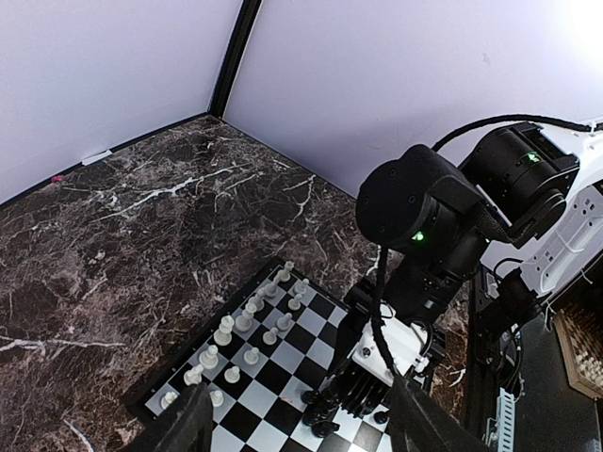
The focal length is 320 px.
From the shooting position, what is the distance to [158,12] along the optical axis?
1.432 feet

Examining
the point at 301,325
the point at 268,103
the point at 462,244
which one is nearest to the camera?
the point at 462,244

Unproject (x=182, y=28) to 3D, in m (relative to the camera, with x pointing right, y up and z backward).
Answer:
(-0.211, 0.378, -0.511)

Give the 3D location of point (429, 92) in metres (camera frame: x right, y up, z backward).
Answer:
(0.274, 0.271, -0.575)

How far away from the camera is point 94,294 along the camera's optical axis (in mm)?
320

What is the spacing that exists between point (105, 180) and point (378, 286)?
1.431 ft

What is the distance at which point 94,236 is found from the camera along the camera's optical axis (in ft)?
1.224

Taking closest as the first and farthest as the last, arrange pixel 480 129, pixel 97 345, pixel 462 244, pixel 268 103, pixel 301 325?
pixel 462 244 < pixel 97 345 < pixel 301 325 < pixel 480 129 < pixel 268 103

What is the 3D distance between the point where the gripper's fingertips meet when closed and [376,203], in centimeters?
14.5

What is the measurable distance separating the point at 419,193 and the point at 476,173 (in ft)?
0.293

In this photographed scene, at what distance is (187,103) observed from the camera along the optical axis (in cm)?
68.4

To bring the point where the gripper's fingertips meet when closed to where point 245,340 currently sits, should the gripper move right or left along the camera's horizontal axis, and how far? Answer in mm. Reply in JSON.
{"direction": "left", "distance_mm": 55}

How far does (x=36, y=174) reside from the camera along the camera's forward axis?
396 mm

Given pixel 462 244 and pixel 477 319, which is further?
pixel 477 319

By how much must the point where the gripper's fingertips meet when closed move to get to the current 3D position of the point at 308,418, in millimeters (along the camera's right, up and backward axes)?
(13, -141, -199)

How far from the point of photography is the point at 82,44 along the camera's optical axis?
13.67 inches

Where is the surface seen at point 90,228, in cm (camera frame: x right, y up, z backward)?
(-27.4, -0.1, -37.9)

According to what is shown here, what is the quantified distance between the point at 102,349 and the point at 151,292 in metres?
0.094

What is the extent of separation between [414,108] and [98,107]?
59.8cm

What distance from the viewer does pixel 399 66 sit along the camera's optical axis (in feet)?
1.887

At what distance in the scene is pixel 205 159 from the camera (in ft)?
1.931

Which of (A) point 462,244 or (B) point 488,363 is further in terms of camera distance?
(B) point 488,363

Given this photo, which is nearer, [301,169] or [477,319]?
[477,319]

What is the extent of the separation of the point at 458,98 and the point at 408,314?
1.668 ft

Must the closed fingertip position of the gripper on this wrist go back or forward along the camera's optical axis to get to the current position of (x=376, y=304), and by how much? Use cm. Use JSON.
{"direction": "forward", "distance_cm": 13.1}

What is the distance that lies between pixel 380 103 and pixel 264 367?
1.823 feet

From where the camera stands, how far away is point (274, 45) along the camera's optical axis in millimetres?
662
